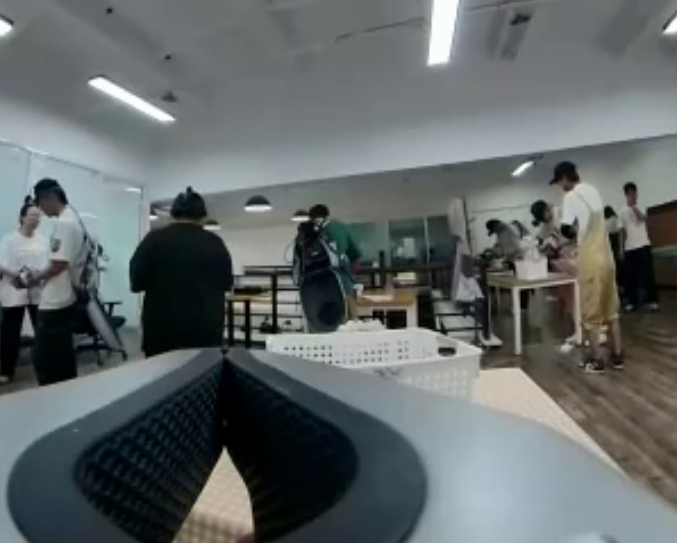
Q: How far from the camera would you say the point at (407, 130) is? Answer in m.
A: Approximately 3.925 meters
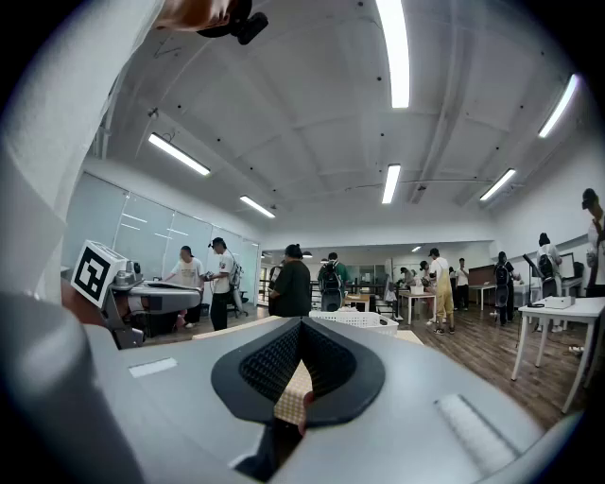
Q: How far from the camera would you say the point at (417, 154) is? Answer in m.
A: Approximately 2.119 meters
